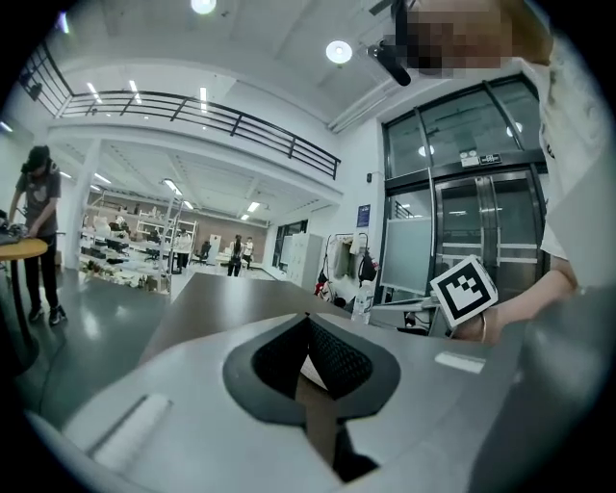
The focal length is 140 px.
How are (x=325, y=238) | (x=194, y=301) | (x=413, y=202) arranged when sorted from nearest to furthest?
(x=194, y=301), (x=413, y=202), (x=325, y=238)

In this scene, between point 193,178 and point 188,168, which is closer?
point 188,168

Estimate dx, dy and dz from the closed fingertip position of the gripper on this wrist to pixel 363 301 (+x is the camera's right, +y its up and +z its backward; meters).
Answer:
(0.229, -0.195, -0.471)

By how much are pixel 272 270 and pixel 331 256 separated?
4.68 metres

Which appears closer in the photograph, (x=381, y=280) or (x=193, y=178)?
(x=381, y=280)

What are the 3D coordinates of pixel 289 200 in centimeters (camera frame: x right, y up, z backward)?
(-61.5, 140.9, -454.3)

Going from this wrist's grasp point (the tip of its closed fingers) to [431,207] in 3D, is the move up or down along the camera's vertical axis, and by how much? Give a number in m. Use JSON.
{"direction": "up", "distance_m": 0.663}

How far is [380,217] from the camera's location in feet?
8.65

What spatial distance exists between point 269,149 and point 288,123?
1039mm

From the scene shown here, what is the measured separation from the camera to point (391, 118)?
9.059 feet

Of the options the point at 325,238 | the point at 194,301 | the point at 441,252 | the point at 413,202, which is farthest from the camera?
the point at 325,238

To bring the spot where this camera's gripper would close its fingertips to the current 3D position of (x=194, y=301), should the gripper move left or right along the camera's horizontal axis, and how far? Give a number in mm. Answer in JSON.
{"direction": "left", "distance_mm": 510}

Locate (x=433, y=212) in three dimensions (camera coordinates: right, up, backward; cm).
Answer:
(202.2, 52.0, -189.4)

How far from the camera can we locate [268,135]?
8.969 feet

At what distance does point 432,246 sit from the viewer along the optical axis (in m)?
1.84

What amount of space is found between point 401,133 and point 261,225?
265.97 inches

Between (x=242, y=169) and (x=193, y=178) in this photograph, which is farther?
(x=193, y=178)

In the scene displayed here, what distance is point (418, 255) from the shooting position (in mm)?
2103

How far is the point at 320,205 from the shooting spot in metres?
4.16

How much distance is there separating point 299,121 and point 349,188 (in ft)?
7.42

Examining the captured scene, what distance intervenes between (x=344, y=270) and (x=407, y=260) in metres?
1.15

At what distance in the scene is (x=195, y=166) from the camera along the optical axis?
2657mm

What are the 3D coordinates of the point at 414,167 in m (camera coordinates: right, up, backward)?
(2.168, 1.587, -2.380)

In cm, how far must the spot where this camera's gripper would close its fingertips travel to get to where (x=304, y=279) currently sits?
356.5

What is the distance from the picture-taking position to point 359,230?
2.85 m

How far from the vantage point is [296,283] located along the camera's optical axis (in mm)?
3672

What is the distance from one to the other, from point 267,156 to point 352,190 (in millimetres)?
1990
